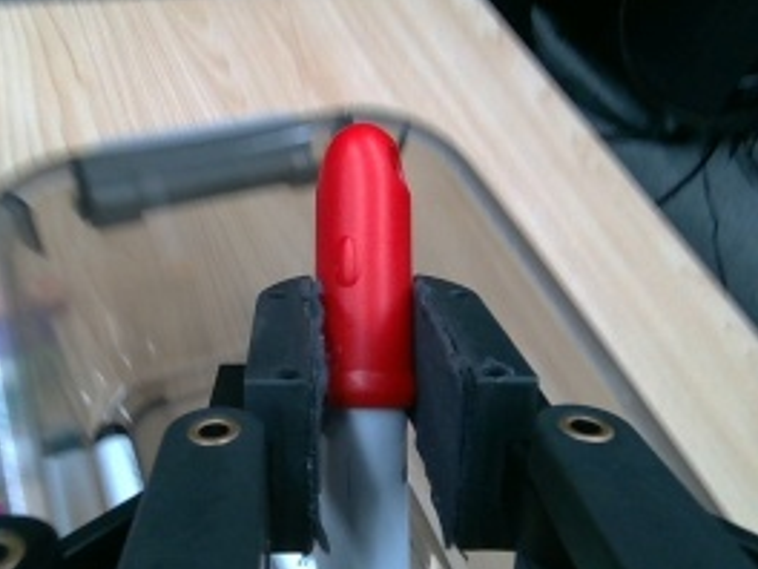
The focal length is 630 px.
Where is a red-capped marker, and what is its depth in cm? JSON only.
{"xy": [363, 277], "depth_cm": 10.9}
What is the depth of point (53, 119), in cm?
36.7
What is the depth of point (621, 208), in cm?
41.9
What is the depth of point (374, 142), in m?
0.126
